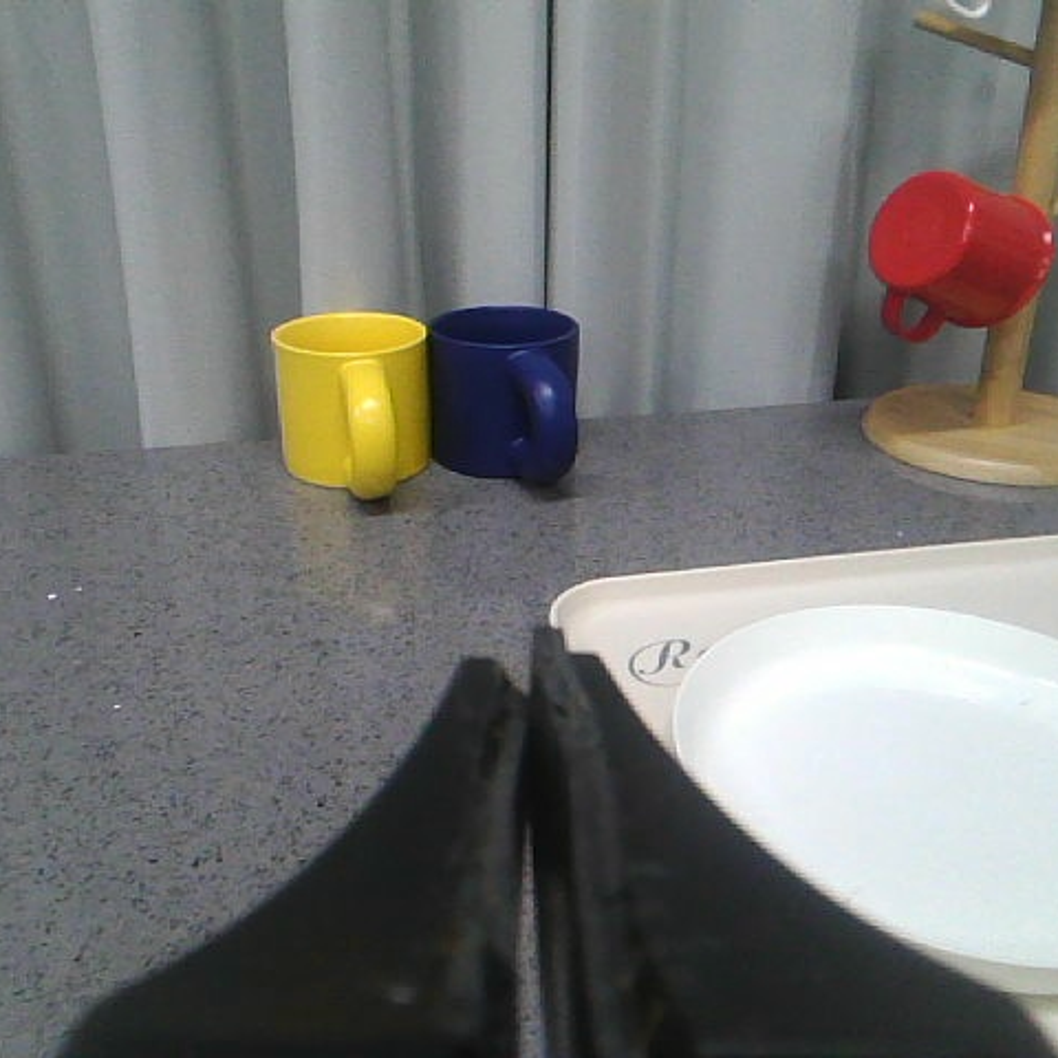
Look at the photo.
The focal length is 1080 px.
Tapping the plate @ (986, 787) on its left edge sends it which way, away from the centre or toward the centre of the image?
away from the centre
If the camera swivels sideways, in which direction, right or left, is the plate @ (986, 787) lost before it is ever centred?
left
